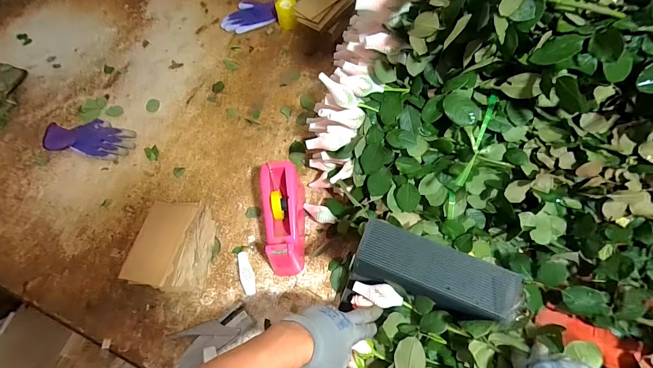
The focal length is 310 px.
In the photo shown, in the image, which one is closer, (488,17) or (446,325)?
(488,17)

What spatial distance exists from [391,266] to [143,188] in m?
0.572

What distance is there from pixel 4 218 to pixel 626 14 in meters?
1.151

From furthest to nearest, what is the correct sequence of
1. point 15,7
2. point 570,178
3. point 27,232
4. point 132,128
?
point 15,7 > point 132,128 > point 27,232 > point 570,178

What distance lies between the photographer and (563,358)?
1.298 ft

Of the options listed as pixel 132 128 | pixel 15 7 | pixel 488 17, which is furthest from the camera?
pixel 15 7

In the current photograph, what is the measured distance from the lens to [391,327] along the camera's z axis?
50.4 centimetres

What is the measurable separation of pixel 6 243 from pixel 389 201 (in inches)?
30.98

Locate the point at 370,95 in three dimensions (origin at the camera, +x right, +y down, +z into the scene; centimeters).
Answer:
(8.0, -16.0, 55.6)

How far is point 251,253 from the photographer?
2.025 feet

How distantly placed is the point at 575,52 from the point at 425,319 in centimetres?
43.6

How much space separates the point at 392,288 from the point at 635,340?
435 millimetres

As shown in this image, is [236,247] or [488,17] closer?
[488,17]

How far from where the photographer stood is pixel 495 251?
596mm

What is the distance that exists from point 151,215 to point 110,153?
0.963ft

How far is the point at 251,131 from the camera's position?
75.7 cm

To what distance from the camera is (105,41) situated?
3.023 ft

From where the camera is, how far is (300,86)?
32.03 inches

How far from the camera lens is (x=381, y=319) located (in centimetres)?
49.4

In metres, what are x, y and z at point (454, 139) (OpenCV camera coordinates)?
(0.229, -0.079, 0.549)

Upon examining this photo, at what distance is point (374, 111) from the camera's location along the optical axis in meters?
0.546

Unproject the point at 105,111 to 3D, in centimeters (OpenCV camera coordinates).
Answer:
(-57.3, -18.8, 79.4)

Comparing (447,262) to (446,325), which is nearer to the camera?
(447,262)
